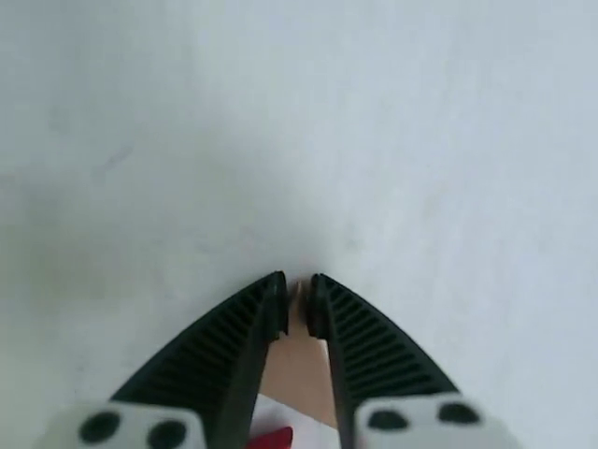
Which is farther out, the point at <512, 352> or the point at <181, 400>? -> The point at <512, 352>.
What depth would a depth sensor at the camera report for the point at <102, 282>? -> Depth: 118 mm.
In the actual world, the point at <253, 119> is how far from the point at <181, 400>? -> Looks like 66 mm.
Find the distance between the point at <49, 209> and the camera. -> I'd say 112 mm.
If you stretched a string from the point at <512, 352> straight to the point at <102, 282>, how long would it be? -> Roughly 119 mm in a straight line.
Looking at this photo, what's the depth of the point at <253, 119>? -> Its depth is about 106 mm.
